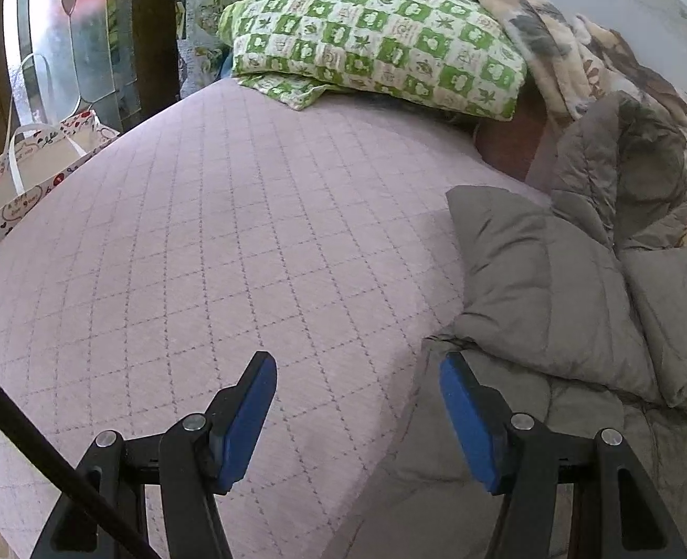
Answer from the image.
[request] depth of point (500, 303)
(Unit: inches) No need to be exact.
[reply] 8 inches
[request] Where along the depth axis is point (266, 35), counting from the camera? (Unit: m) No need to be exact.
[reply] 0.42 meters
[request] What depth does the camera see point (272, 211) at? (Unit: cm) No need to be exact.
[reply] 31 centimeters
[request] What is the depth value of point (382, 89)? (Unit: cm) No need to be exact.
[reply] 44 centimeters
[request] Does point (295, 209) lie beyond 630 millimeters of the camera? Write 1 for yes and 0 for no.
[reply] 0
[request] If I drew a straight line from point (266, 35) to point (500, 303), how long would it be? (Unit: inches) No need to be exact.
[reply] 21 inches
